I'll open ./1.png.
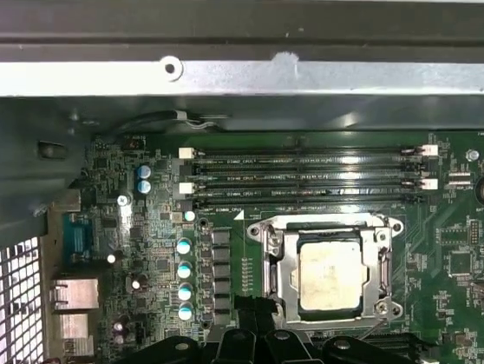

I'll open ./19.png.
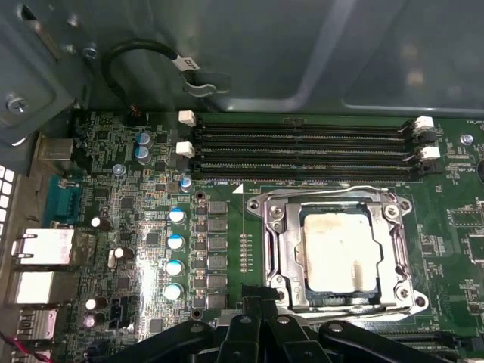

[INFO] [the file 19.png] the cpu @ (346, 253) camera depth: 0.170 m
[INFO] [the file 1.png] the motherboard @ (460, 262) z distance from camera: 0.232 m
